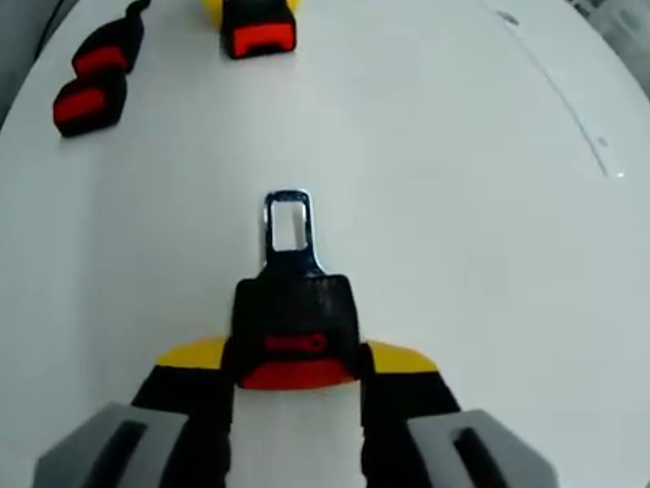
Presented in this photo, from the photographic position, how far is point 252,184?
15.6 cm

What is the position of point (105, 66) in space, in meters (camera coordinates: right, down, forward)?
(-0.158, -0.128, 0.151)

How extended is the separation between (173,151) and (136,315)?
0.096 metres

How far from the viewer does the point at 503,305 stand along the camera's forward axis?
0.498ft

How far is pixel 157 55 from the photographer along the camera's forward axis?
0.183 meters

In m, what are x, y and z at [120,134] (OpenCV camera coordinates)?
(-0.132, -0.070, 0.156)

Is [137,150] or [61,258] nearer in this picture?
[61,258]

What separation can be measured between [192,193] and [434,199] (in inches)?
5.32

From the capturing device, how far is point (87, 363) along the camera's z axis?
114mm

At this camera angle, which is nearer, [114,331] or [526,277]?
[114,331]

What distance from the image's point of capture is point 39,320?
0.114 metres

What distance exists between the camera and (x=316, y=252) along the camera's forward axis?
148 millimetres

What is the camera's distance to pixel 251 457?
0.115 metres

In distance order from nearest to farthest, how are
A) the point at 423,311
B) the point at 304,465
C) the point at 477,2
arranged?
the point at 304,465, the point at 423,311, the point at 477,2

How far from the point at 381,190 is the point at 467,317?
0.084 m

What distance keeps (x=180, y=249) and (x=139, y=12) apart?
0.902ft

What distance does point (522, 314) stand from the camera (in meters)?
0.151

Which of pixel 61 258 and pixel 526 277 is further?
pixel 526 277

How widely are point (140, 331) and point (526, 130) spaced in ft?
0.987

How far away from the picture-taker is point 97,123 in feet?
0.473

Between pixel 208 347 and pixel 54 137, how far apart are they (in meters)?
0.204

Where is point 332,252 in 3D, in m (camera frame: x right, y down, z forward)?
(0.004, 0.004, 0.150)

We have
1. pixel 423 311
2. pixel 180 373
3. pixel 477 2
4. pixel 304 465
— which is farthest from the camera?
pixel 477 2
